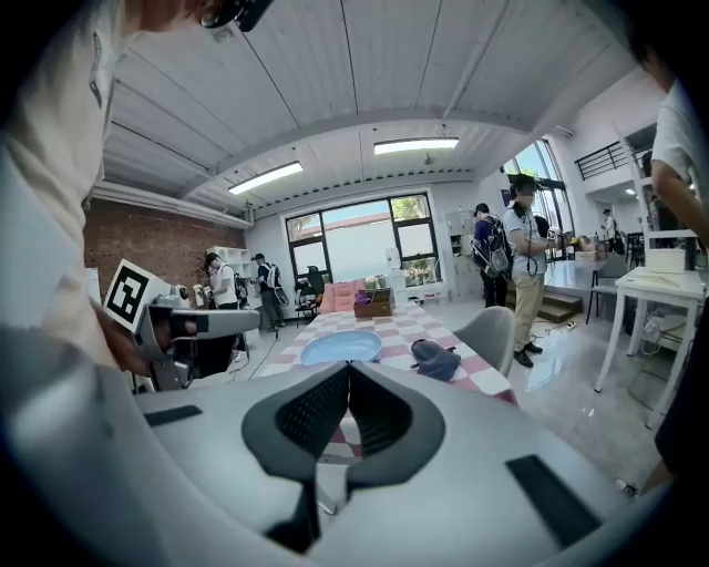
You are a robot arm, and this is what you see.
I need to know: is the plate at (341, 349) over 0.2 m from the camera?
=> yep
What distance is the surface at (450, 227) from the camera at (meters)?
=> That's 3.04 m.
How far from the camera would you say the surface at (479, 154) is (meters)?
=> The depth is 2.42 m.
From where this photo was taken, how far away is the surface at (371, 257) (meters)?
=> That's 3.96 m.
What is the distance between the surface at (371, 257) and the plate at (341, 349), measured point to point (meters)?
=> About 3.55 m, straight-line.
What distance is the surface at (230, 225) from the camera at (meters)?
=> Depth: 3.34 m.
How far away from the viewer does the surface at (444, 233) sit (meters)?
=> Somewhere near 3.18 m.
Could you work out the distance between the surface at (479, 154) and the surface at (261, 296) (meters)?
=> ~5.50 m
